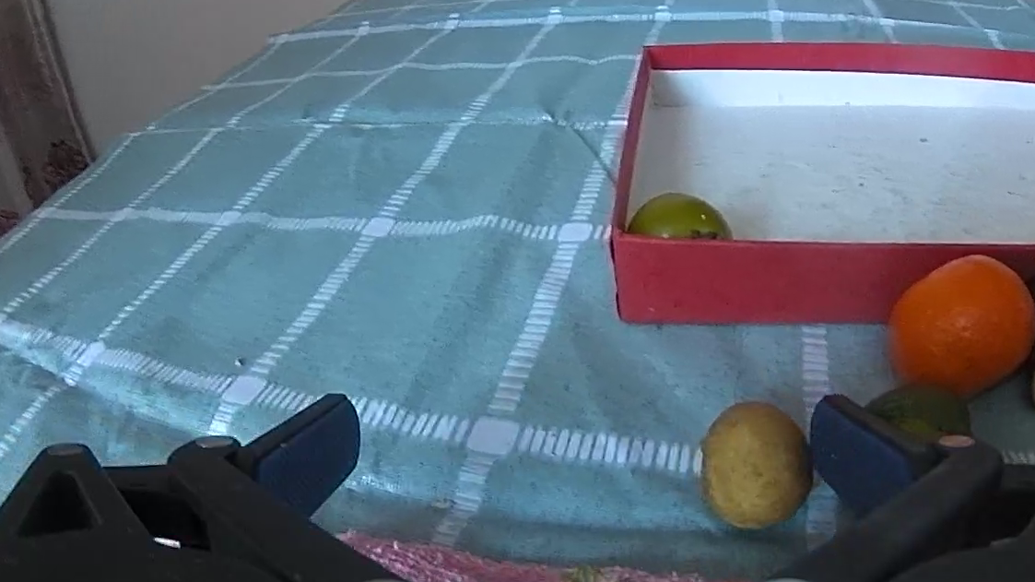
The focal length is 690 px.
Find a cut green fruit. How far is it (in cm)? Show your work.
Location: (674, 213)
Edges: (635, 213), (723, 217)
Span in pixels = √((723 - 635)² + (217 - 213)²) = 88 px
Actual span ≈ 2.8 cm
Depth = focal length × actual span / span in pixels = 690 × 2.8 / 88 = 22.0 cm
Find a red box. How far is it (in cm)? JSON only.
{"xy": [935, 167], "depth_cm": 28.6}
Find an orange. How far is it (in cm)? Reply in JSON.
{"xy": [965, 326], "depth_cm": 15.7}
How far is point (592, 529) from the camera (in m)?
0.156
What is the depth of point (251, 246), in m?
0.284
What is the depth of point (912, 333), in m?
0.167
